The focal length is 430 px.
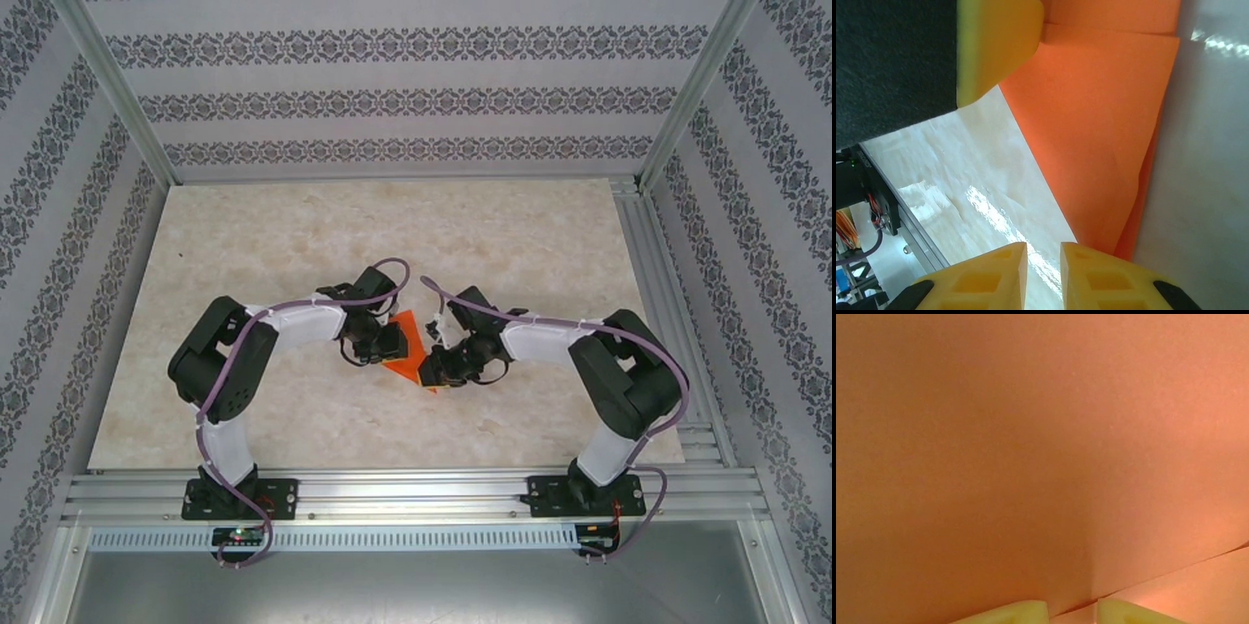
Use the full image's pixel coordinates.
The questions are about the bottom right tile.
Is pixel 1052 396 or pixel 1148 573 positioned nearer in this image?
pixel 1052 396

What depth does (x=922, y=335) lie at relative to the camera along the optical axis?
2.41 inches

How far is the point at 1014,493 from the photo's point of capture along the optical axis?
7.7cm

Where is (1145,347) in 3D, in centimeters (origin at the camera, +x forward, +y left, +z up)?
(7.6, -1.9, 2.2)

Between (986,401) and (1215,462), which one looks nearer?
(986,401)

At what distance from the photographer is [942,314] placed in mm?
61

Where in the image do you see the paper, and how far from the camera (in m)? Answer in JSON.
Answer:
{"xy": [997, 392], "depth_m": 0.069}

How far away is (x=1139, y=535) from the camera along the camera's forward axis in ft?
0.31

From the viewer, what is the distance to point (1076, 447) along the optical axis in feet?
0.26

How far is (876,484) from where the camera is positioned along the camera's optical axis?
2.62 inches

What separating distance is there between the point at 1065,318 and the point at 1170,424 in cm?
3.3

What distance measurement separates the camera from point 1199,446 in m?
0.09

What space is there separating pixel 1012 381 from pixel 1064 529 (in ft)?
0.10

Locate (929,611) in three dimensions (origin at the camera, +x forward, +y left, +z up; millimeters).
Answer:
(78, 20, -25)

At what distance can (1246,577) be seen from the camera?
12.0 centimetres

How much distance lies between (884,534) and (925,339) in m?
0.03

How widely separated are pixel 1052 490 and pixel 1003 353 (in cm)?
2.7

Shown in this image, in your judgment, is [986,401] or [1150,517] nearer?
[986,401]
